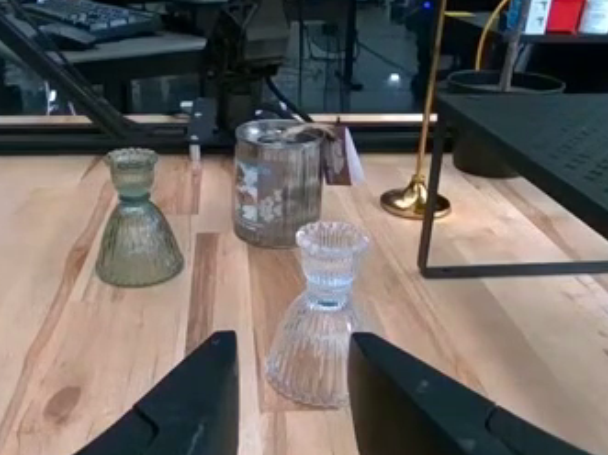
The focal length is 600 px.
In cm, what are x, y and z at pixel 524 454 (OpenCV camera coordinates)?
(2.3, 2.4, 6.4)

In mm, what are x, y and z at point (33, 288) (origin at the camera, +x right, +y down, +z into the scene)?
(-203, 46, 427)

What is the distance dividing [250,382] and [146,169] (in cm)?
18.6

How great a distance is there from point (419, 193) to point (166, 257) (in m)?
0.270

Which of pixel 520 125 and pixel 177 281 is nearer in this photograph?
pixel 520 125

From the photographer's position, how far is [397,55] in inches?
146.77

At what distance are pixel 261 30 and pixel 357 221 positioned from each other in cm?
23.9

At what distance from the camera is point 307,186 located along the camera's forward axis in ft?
1.633

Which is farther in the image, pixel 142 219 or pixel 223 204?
pixel 223 204

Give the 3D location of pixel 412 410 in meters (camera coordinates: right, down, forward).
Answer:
(0.014, 0.023, 0.076)

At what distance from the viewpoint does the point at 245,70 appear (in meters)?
0.673

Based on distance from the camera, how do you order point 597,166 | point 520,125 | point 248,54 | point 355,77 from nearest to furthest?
1. point 597,166
2. point 520,125
3. point 248,54
4. point 355,77

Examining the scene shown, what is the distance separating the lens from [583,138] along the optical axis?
34.7 cm

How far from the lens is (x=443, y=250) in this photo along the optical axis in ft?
1.713

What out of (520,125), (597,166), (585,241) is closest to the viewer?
(597,166)

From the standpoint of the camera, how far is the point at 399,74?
3.678 meters

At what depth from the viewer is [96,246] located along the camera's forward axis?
495 mm

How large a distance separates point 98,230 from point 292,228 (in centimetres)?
17.7

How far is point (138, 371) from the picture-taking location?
1.153 ft

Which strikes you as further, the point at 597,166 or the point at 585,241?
the point at 585,241

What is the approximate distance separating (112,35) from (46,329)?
80.9cm

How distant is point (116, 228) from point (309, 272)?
0.193m

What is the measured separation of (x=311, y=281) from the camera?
33.1cm
